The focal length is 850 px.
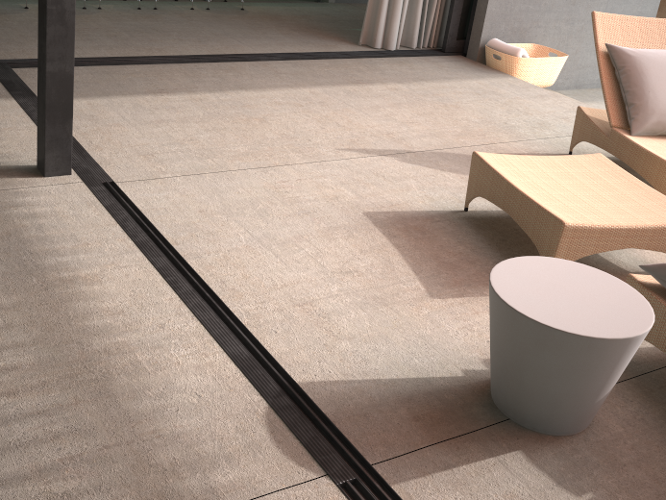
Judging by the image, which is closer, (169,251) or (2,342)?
(2,342)

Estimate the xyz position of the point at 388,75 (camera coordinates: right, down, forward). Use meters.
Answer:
(0.41, -1.29, 6.20)

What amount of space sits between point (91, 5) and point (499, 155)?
441cm

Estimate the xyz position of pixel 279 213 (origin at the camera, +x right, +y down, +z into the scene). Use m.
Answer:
(-0.24, -0.16, 3.73)

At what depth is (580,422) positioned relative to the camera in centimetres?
258

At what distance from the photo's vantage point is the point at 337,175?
167 inches

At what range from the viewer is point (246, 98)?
5212 millimetres

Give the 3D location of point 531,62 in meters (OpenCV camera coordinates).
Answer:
(1.58, -1.50, 6.73)

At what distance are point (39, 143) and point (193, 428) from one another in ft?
6.15

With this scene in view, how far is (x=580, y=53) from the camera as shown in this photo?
767cm

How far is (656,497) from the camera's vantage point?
2.41 meters

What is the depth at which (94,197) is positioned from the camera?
3.57 m

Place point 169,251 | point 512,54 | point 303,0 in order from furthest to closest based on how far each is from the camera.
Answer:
1. point 303,0
2. point 512,54
3. point 169,251

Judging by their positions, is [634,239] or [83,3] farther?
[83,3]

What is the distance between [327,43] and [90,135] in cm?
299

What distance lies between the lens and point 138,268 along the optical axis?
3083 millimetres

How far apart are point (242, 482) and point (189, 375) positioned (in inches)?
18.3

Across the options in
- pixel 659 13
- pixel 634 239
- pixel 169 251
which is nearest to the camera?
pixel 169 251

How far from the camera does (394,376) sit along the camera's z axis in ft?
9.01

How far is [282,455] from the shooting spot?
231cm

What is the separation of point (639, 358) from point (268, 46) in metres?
4.20

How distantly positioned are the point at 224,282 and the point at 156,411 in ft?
2.66

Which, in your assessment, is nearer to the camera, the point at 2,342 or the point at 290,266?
the point at 2,342
